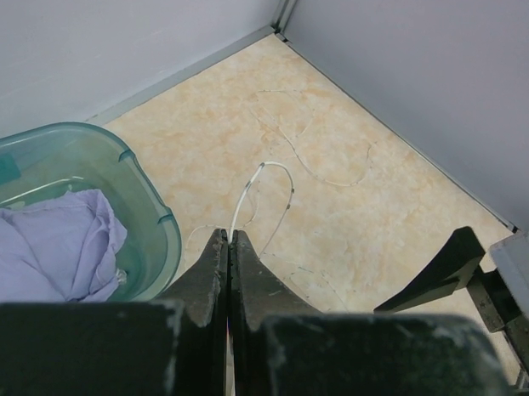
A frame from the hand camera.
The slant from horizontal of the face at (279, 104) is 0 deg.
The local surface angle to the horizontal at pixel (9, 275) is 19 deg.
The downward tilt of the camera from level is 55 deg.
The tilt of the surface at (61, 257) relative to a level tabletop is 38 deg.
